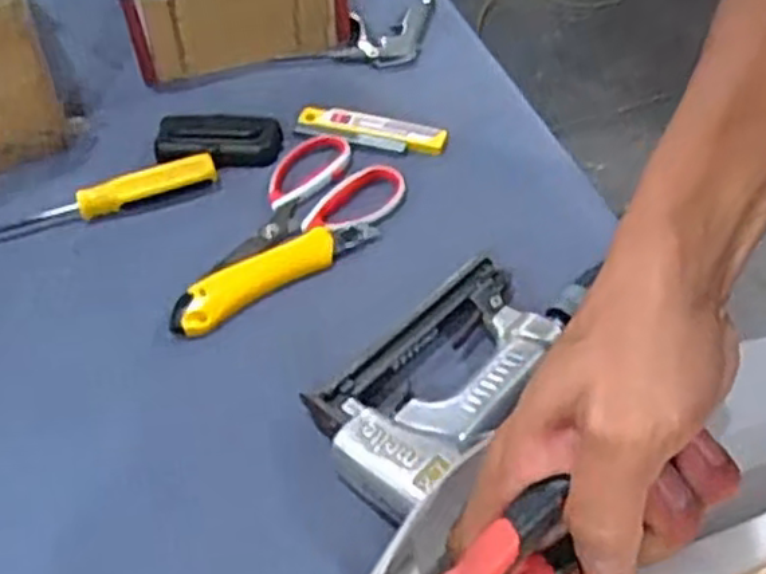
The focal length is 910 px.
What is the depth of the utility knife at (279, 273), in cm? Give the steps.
Opposite edges: (171, 331), (367, 225)
Physical size parallel to the image plane ~ 17.0 cm
Size in pixels = sqrt((367 - 171)**2 + (331 - 225)**2) = 223 px
Distance from the camera = focal length * physical size / size in pixels = 910 * 17.0 / 223 = 69.4 cm
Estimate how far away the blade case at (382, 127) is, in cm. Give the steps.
Opposite edges: (297, 115), (445, 146)
Physical size parallel to the image plane ~ 13.4 cm
Size in pixels = sqrt((445 - 297)**2 + (146 - 115)**2) = 151 px
Distance from the camera = focal length * physical size / size in pixels = 910 * 13.4 / 151 = 80.8 cm
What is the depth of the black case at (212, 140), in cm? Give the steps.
Opposite edges: (154, 140), (284, 140)
Physical size parallel to the image plane ~ 11.4 cm
Size in pixels = 284 - 154 = 130 px
Distance from the camera = focal length * physical size / size in pixels = 910 * 11.4 / 130 = 79.8 cm
